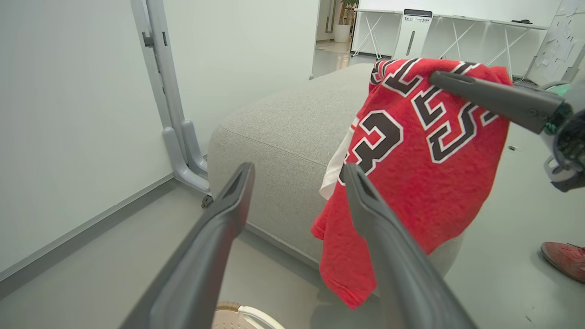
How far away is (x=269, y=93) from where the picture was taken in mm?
1051

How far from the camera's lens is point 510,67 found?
249.0 centimetres

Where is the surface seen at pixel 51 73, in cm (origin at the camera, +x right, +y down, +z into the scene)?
(-46.6, -16.4, 40.2)

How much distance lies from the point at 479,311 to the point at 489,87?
59.8cm

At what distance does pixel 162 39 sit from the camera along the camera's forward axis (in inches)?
22.45

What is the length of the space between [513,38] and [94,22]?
3706 millimetres

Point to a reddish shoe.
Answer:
[564,260]

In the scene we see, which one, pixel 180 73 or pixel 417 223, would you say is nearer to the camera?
pixel 417 223

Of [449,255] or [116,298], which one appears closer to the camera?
[449,255]

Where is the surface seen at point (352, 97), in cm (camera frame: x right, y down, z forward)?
(15.7, -16.2, 59.1)

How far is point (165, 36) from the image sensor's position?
0.573 metres

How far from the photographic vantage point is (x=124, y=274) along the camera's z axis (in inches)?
19.91

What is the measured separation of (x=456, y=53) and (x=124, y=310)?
3755 millimetres

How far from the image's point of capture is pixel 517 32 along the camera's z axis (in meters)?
2.368

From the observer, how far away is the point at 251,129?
46.7 centimetres

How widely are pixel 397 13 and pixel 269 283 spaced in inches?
142.53

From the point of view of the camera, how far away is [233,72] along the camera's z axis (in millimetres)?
815

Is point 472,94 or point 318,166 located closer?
point 472,94
